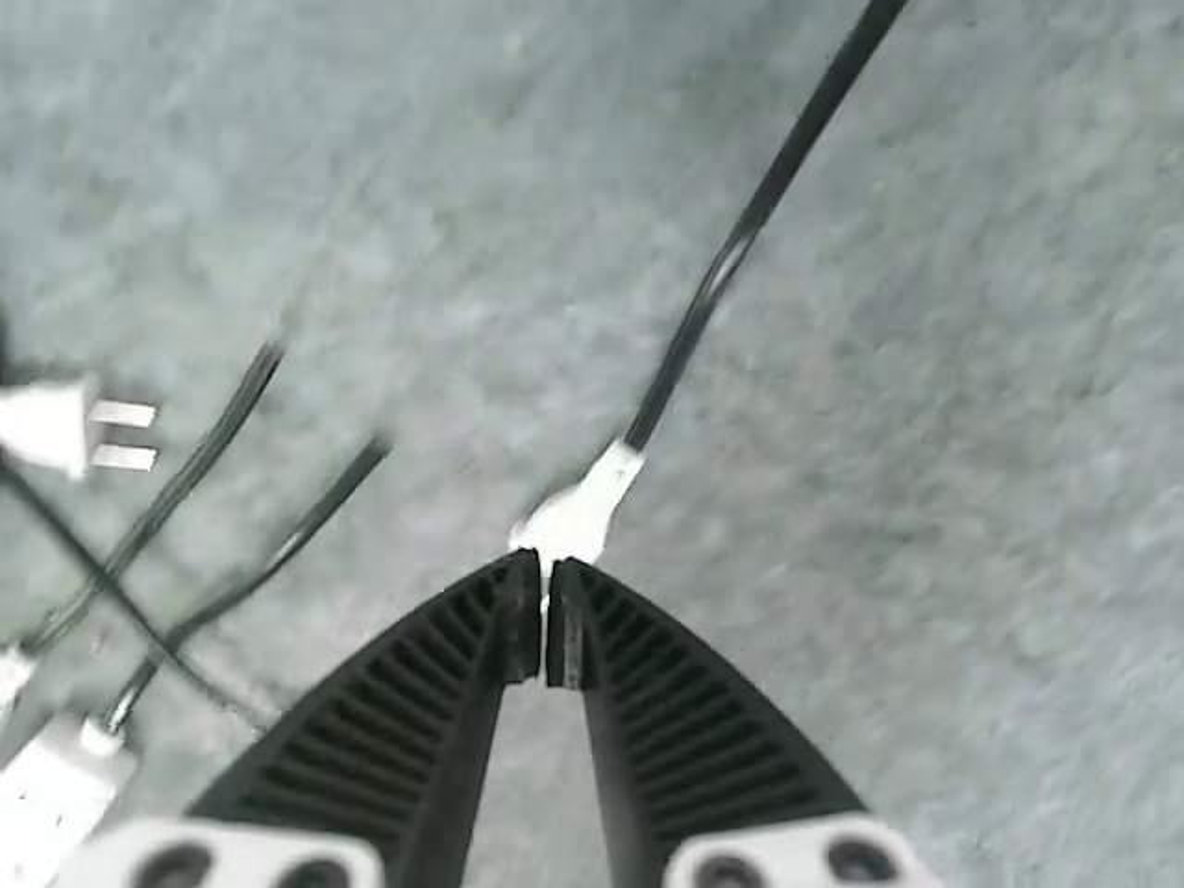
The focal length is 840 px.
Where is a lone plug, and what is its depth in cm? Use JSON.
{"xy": [579, 515], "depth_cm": 22.9}
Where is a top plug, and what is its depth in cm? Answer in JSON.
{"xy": [74, 428], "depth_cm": 22.8}
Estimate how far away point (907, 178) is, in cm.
19.5
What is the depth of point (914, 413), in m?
0.214
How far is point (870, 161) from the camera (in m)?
0.194
